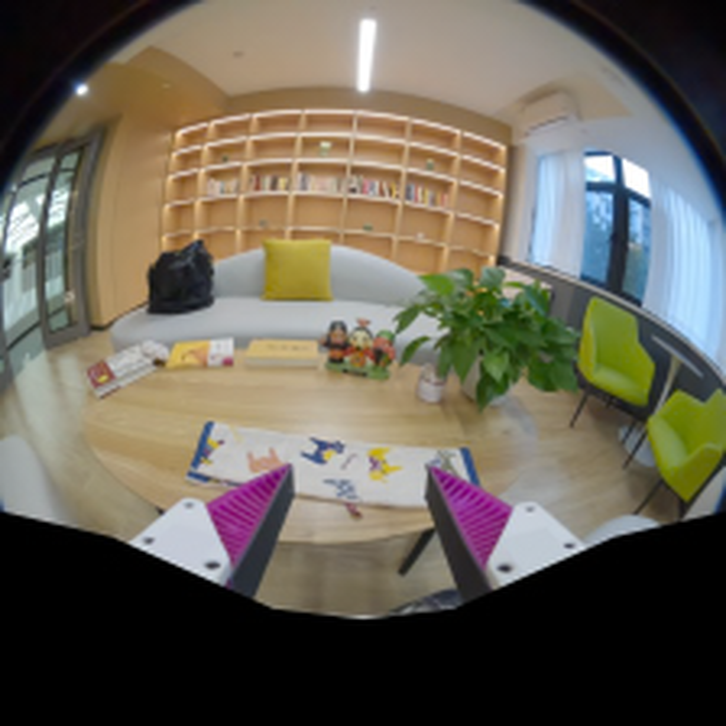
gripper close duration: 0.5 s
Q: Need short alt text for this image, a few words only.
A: Gripper facing a wooden table in a lounge
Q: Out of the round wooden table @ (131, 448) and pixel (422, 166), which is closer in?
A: The round wooden table @ (131, 448).
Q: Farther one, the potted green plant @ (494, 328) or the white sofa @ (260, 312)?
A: The white sofa.
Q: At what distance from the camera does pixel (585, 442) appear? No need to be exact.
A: About 1286 mm.
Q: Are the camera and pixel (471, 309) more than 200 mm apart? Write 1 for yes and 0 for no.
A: 1
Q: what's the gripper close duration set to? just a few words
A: 0.5 s
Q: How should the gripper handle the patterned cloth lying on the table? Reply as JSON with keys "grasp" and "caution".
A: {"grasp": "pinch a near edge or corner of the cloth between the fingers", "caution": "lift slowly and don't press hard into the tabletop"}
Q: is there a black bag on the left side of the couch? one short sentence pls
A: Yes, a black bag is sitting on the left side of the couch.
